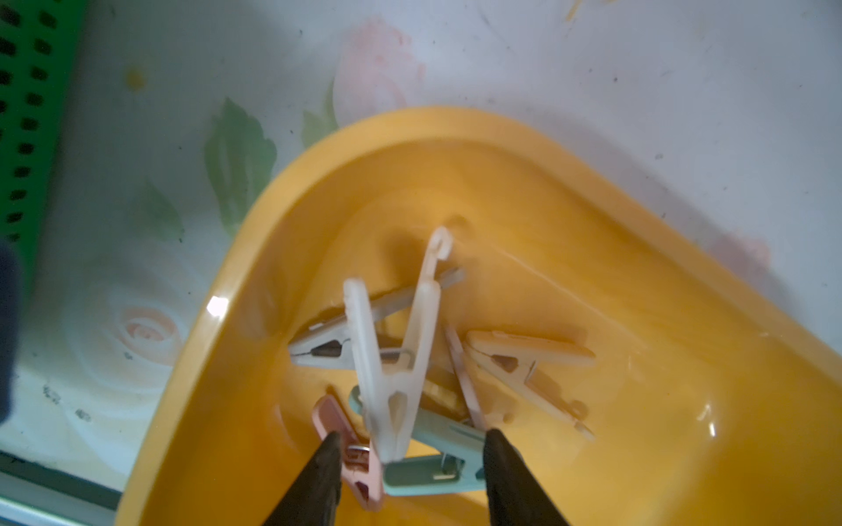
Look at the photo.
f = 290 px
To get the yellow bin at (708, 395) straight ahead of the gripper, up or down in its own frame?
Down.

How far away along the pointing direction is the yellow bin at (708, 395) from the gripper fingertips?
Around 46 millimetres.

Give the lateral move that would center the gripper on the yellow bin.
Right: 148 millimetres.

